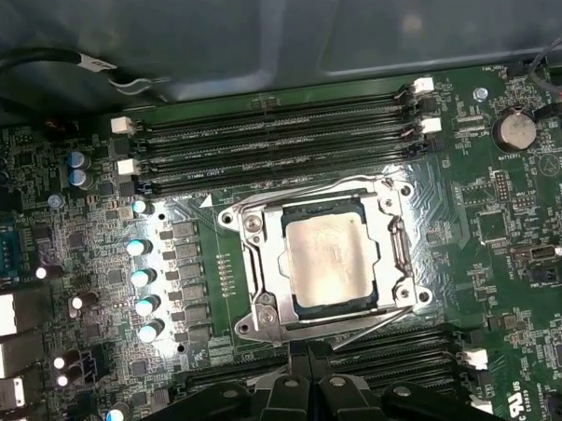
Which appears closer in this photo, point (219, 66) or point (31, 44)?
point (31, 44)

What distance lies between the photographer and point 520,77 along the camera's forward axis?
8.06 inches

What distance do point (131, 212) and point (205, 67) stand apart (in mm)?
78

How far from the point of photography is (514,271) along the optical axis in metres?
0.196

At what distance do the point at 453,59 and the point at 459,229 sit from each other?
0.091 m

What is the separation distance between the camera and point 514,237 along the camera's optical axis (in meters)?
0.198

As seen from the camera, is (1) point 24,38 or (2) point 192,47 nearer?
(1) point 24,38

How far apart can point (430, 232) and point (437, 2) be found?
108mm

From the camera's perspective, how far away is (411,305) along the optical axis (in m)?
0.188

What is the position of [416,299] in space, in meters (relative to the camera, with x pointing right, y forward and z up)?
(0.069, 0.187, -0.045)

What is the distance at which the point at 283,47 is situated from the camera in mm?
159

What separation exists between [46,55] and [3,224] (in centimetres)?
9.3

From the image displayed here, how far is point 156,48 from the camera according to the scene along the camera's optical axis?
0.148m

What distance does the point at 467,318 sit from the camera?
193 millimetres

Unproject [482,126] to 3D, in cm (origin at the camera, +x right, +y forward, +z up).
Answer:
(11.1, 20.1, 4.6)

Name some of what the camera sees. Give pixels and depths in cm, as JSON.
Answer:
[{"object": "silver cpu cover", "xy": [264, 267], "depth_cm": 18.2}]

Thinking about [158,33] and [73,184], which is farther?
[73,184]

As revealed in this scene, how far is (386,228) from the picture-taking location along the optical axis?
0.187m
